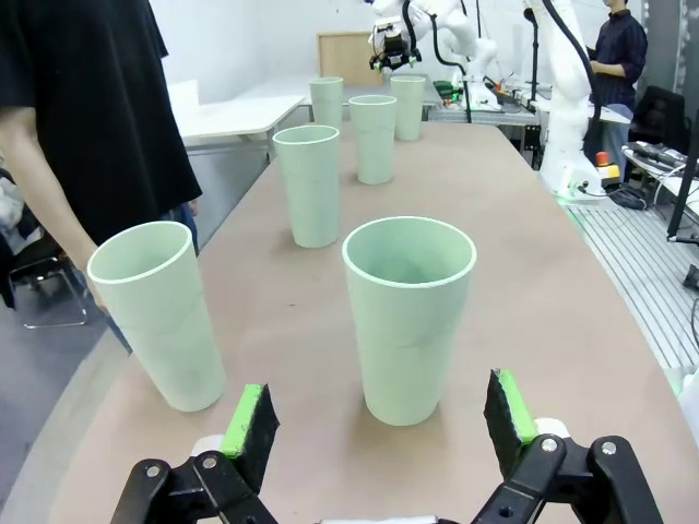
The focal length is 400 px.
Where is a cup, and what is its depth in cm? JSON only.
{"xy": [409, 264], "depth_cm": 30.6}
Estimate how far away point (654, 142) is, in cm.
223.0
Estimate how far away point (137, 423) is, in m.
0.325
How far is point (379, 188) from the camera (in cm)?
73.4
